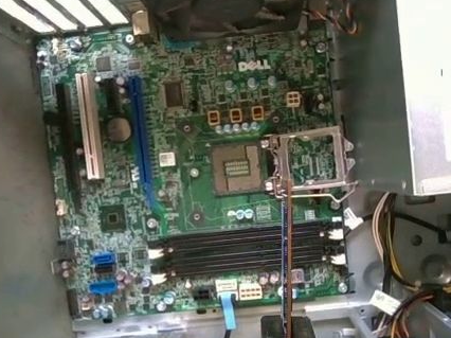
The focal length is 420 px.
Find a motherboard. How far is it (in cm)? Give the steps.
Location: (173, 135)
Edges: (54, 179), (345, 158)
Size in pixels = √((345 − 54)² + (179 − 158)²) = 292 px
Physical size ≈ 24.3 cm
Depth = focal length × physical size / size in pixels = 420 × 24.3 / 292 = 35.0 cm
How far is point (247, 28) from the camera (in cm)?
28.9
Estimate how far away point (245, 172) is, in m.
0.352
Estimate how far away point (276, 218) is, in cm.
35.4
